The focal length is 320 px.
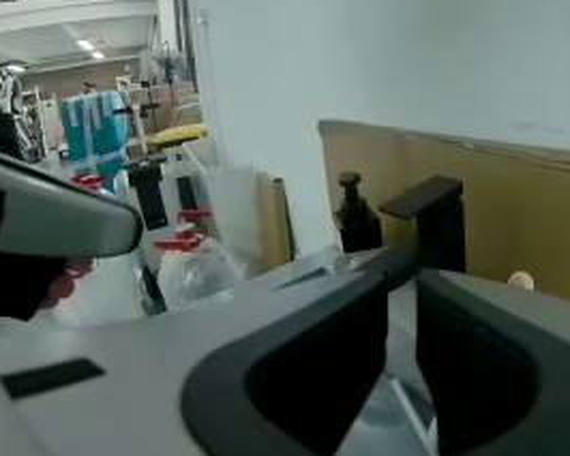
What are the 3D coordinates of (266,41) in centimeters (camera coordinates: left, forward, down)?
(8.7, 90.9, -55.4)

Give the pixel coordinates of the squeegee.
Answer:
[517,283]

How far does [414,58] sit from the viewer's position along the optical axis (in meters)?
0.406

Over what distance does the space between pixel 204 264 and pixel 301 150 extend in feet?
1.396

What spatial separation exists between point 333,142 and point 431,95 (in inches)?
11.96

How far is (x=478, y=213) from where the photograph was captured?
372 mm

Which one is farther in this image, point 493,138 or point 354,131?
point 354,131

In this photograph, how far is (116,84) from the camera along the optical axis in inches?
221.01

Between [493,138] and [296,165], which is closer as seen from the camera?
[493,138]

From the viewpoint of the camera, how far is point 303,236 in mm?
1101

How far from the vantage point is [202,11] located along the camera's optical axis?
64.55 inches

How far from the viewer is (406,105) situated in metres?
0.460

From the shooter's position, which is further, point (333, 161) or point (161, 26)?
point (161, 26)

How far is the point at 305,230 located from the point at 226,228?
1.268 ft

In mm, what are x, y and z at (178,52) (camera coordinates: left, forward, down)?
(1606, 4200, -2273)

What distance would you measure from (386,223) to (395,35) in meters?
0.329

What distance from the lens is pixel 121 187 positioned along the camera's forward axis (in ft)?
4.223

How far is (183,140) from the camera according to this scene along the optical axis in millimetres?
2255
